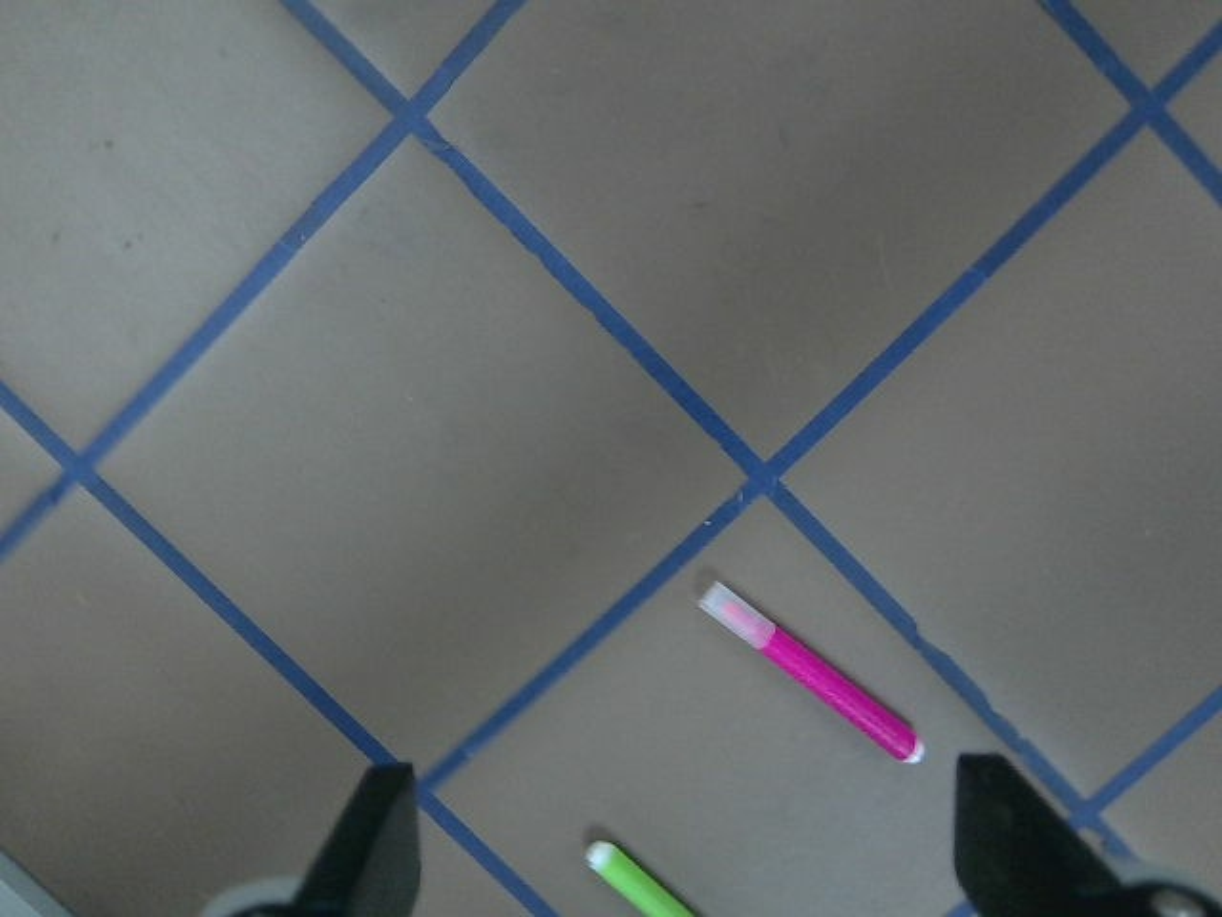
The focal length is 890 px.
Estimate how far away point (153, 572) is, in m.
0.446
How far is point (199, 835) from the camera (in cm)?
46.6
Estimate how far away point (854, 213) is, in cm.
40.9
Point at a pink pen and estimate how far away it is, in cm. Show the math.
Pixel: (791, 658)
Edges: (708, 592), (921, 757)
Span in the image = √((921 − 708)² + (757 − 592)²) = 269 px
True span ≈ 13.5 cm
Distance = focal length × true span ÷ span in the image = 890 × 13.5 ÷ 269 = 44.7 cm
